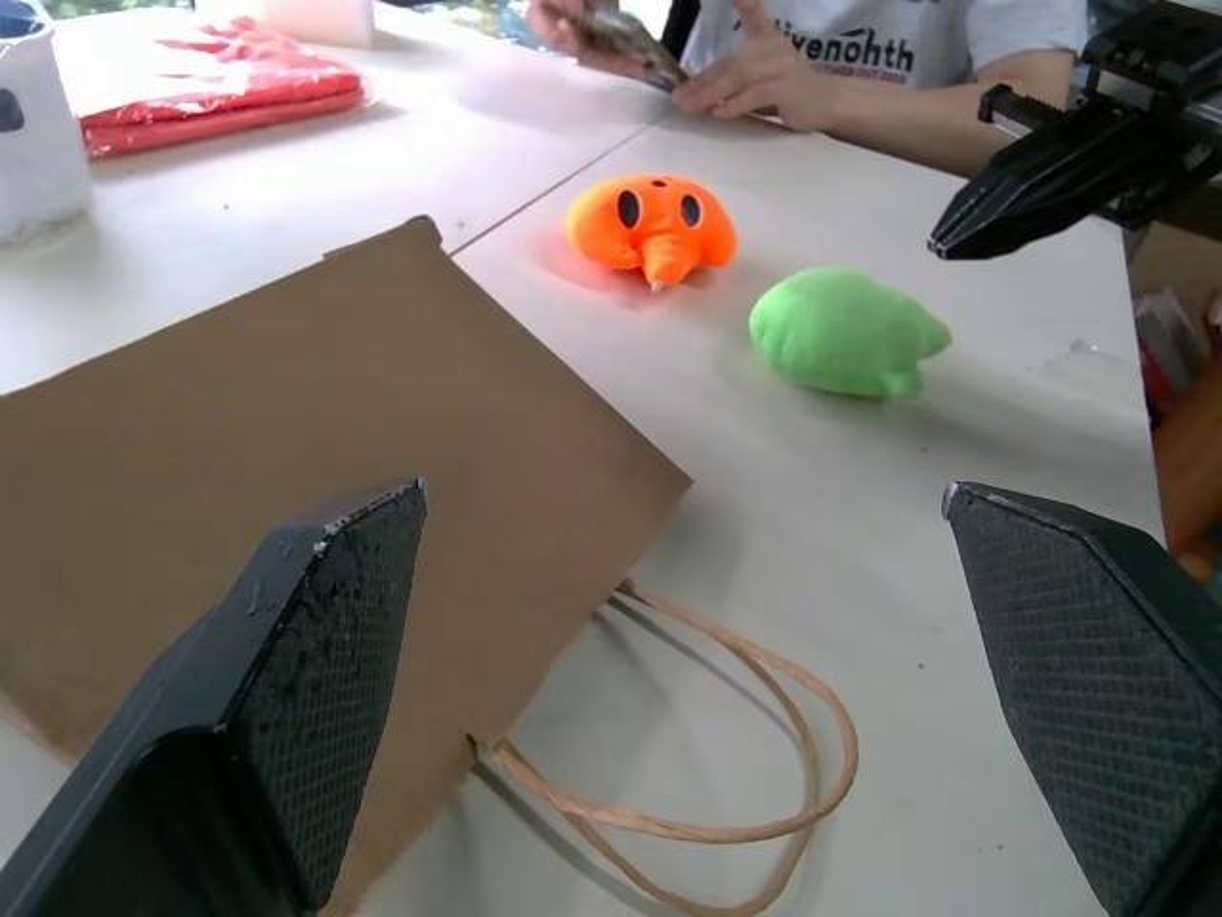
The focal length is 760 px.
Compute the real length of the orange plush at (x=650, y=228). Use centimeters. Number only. 10.0
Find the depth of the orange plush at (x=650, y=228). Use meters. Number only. 0.426
